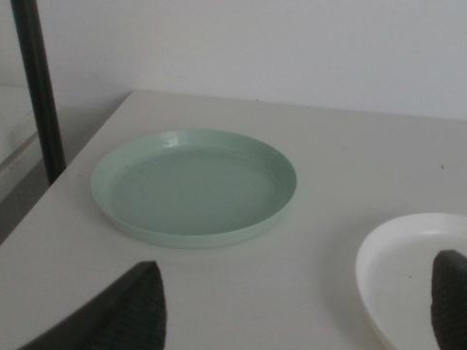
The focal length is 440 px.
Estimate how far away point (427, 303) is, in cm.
32.3
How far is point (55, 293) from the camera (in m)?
0.31
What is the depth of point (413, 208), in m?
0.44
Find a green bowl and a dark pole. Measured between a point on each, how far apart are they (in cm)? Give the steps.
Green bowl: at (193, 186), depth ≈ 43.3 cm
Dark pole: at (48, 139), depth ≈ 42.0 cm
Gap in the image plane ≈ 14.2 cm
Depth gap = 43.3 - 42.0 = 1.3 cm
Total distance = sqrt(gap in the image plane^2 + depth gap^2) = sqrt(14.2^2 + 1.3^2) = 14.3 cm
